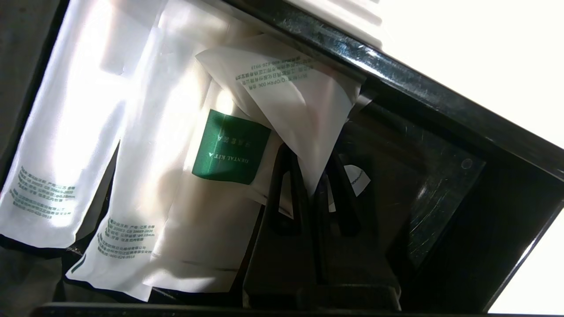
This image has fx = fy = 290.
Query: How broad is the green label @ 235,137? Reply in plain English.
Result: Best guess: 3 cm.
